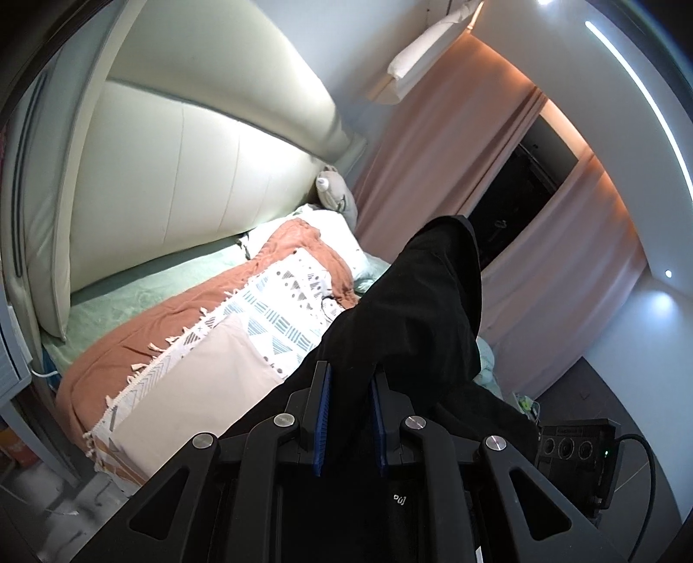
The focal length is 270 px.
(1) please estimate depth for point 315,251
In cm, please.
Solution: 102.9
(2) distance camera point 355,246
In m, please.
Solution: 1.237
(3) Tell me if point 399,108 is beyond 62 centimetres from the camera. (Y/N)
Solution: Y.
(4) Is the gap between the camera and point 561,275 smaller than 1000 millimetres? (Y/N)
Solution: N.
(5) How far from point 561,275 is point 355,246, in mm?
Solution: 1620
